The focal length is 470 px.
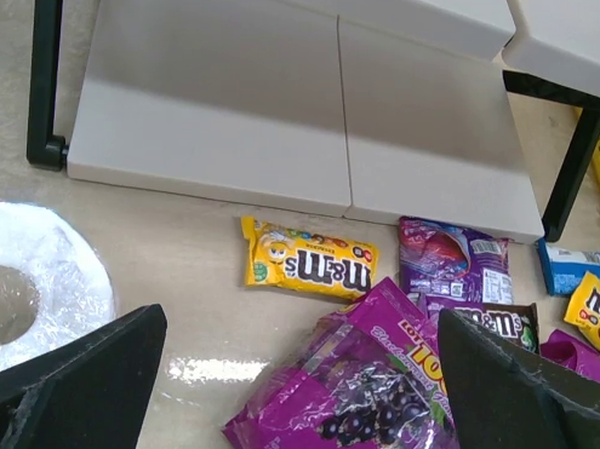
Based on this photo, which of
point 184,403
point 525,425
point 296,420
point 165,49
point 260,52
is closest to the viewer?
point 525,425

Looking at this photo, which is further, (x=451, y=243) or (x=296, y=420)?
(x=451, y=243)

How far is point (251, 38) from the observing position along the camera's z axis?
0.462 m

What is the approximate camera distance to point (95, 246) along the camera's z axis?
355mm

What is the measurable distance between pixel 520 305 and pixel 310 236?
8.27 inches

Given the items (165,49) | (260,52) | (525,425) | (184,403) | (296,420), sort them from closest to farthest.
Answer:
(525,425) < (296,420) < (184,403) < (165,49) < (260,52)

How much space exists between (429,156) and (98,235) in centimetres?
31.7

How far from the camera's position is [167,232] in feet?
1.242

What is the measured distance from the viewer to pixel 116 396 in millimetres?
115

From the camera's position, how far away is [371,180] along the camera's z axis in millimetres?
439

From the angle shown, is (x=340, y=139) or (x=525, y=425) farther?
(x=340, y=139)

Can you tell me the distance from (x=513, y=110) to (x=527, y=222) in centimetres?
19.1

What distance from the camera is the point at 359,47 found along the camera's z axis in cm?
50.9

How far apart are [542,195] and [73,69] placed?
51.4cm

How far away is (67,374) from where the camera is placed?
0.093m

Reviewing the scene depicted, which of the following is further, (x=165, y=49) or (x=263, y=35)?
(x=263, y=35)

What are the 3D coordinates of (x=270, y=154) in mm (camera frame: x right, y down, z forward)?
(-25, -60, 412)

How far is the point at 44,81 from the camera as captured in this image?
333 millimetres

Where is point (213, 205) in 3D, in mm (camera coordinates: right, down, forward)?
(-72, -16, 402)

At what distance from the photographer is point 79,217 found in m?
0.360

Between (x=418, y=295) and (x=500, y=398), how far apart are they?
1.039ft

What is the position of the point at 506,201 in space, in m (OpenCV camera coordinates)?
(0.219, -0.025, 0.491)

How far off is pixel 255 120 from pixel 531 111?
16.02 inches
